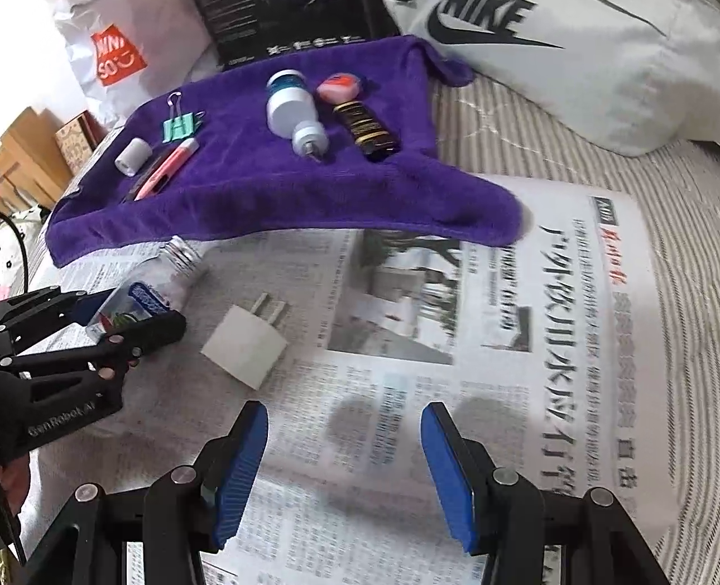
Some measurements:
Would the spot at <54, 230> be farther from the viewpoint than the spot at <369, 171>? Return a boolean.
true
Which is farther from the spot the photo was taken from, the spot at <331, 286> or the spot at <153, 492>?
the spot at <331, 286>
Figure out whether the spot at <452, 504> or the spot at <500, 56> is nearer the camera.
Closer: the spot at <452, 504>
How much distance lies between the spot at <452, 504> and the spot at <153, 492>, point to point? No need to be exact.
~75 mm
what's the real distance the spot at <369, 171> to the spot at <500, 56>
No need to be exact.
188 mm or so.
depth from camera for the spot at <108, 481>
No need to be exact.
About 131 mm.
